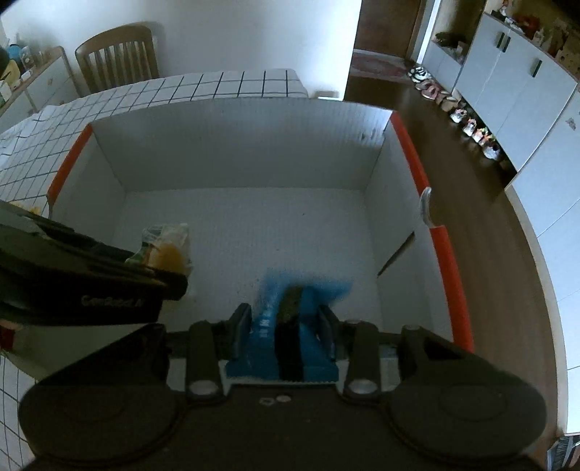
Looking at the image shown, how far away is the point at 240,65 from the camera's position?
93.2cm

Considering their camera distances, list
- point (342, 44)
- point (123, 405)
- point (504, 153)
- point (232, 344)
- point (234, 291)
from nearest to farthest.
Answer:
1. point (123, 405)
2. point (232, 344)
3. point (234, 291)
4. point (342, 44)
5. point (504, 153)

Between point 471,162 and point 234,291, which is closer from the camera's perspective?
point 234,291

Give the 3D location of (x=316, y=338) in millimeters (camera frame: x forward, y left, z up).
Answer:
(121, -15, -43)

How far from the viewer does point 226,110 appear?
0.196 metres

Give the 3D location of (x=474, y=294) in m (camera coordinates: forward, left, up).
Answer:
(1.004, -0.869, -0.216)

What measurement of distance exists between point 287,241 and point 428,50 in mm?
2829

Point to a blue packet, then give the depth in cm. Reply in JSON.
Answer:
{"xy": [286, 333], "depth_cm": 12.1}

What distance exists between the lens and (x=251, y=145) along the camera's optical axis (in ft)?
0.747

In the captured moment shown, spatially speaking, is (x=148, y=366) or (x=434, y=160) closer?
(x=148, y=366)

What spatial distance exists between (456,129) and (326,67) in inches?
52.07

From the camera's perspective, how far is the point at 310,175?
26.1 cm

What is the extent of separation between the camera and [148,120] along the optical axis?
19.3cm

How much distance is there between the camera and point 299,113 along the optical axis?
20.1 cm

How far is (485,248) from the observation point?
44.25 inches

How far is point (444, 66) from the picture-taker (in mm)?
1675

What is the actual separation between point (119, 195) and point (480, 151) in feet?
7.071

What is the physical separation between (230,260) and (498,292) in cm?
136.3

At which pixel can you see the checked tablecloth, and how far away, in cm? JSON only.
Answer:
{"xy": [225, 85], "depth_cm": 38.4}

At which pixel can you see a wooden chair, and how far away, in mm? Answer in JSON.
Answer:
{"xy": [118, 54], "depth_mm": 748}
